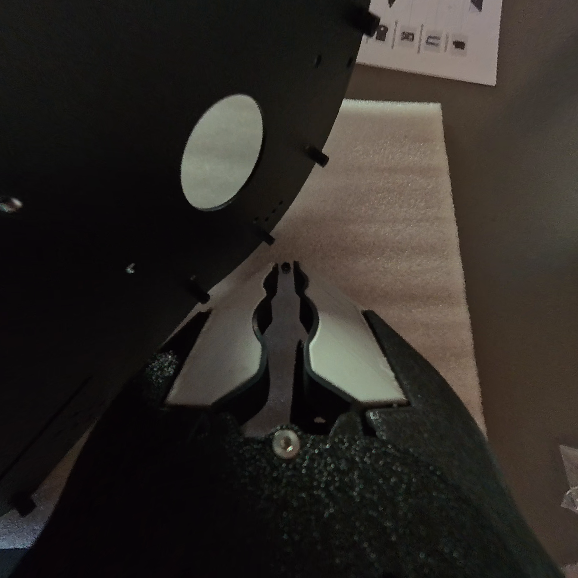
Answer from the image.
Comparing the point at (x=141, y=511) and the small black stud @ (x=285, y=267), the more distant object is the small black stud @ (x=285, y=267).
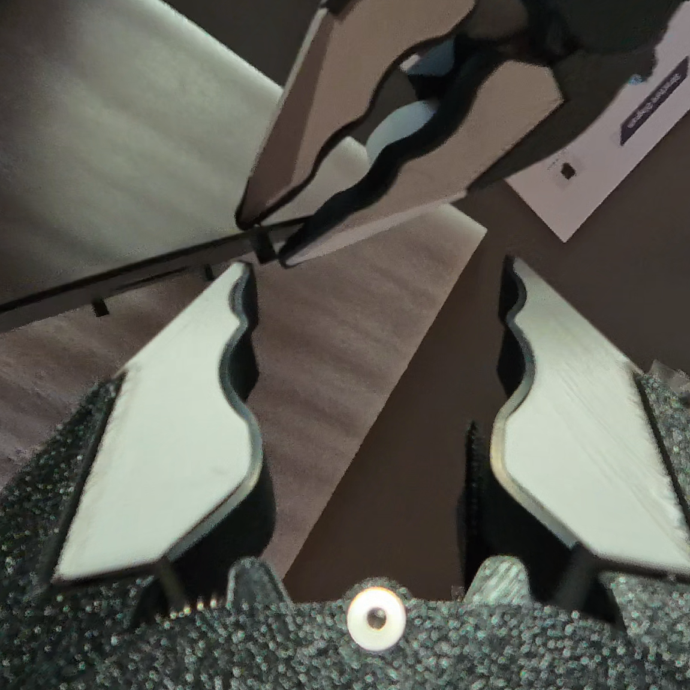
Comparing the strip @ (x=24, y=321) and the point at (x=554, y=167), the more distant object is the point at (x=554, y=167).
